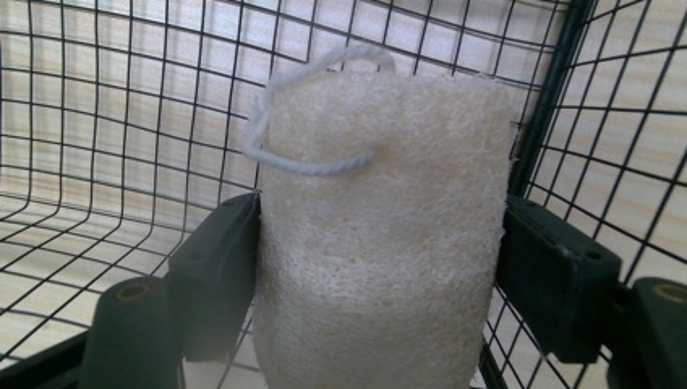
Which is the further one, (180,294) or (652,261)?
(652,261)

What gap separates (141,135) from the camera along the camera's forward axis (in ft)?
0.45

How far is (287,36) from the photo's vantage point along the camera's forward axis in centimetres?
12.3

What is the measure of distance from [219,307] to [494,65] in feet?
0.37

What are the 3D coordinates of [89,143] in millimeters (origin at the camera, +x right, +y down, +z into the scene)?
(-101, -20, 139)

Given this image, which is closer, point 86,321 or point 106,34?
point 106,34

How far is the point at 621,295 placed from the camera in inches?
2.61

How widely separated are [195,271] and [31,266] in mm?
146

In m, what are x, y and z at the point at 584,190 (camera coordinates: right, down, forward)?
(0.089, -0.001, 0.129)

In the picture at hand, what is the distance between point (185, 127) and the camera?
13.4 cm

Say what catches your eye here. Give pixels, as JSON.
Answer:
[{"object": "pale loofah sponge", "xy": [381, 243]}]

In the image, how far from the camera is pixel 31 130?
0.14 metres

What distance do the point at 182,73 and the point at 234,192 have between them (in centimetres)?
4.8

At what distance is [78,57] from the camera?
0.13 m

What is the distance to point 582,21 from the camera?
11.3cm

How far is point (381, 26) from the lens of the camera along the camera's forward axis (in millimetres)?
119

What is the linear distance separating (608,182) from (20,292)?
9.92 inches

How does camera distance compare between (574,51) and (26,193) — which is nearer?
(574,51)
